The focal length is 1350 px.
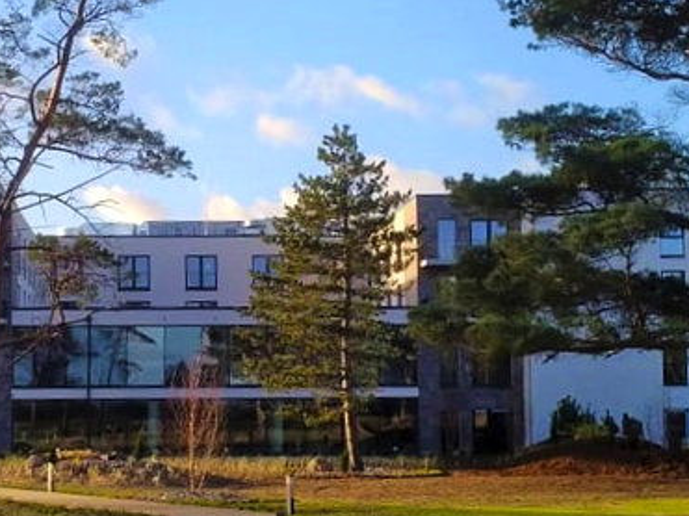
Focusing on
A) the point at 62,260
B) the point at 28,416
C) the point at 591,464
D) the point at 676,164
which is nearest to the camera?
the point at 676,164

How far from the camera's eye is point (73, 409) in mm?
50970

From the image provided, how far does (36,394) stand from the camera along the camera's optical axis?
5053 centimetres

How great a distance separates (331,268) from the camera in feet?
136

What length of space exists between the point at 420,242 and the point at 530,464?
11.6m

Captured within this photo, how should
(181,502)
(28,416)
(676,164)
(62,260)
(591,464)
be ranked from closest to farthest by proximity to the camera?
(676,164)
(62,260)
(181,502)
(591,464)
(28,416)

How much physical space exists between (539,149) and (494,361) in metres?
2.65

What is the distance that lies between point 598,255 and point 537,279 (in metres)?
0.75

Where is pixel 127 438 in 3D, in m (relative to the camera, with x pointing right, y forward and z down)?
(-8.12, 49.81, 6.77)

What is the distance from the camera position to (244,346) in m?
46.9

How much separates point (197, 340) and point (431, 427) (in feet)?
32.0

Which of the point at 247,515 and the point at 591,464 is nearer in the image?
the point at 247,515

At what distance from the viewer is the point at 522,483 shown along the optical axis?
3623cm

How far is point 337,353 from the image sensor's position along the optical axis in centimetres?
4146

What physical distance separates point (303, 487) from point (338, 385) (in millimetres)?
7435

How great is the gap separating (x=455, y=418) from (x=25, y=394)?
1677 centimetres

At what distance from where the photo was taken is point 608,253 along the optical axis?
52.2 feet

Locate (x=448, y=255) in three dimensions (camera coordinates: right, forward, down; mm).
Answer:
(4079, 53827, -99)

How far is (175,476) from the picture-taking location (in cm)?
3240

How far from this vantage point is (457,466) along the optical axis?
44.1 m

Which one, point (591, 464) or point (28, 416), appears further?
point (28, 416)

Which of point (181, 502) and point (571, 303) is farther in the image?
point (181, 502)

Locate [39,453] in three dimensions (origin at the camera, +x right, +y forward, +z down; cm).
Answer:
(-866, 3772, 557)
